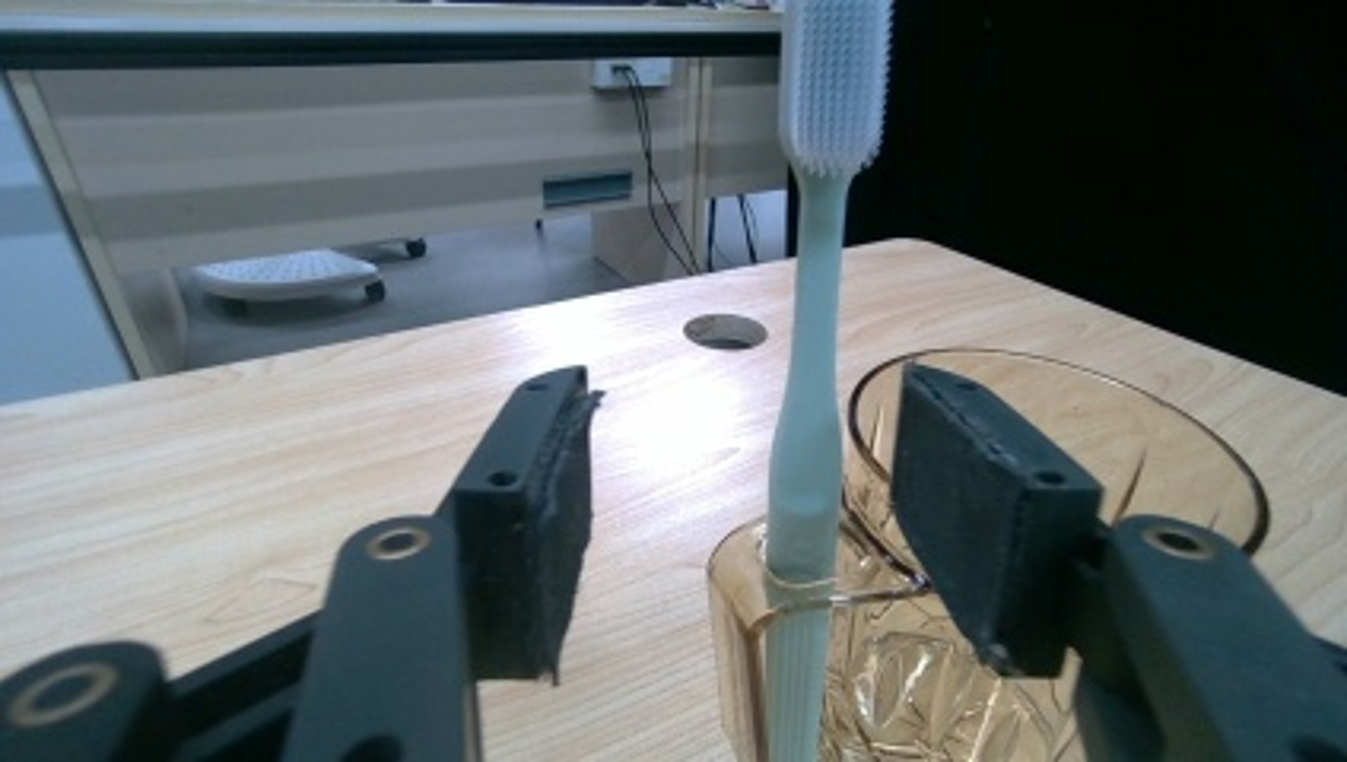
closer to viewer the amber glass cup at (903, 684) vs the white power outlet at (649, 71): amber glass cup
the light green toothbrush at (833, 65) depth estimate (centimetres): 8.9
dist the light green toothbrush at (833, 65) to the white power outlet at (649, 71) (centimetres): 147.4
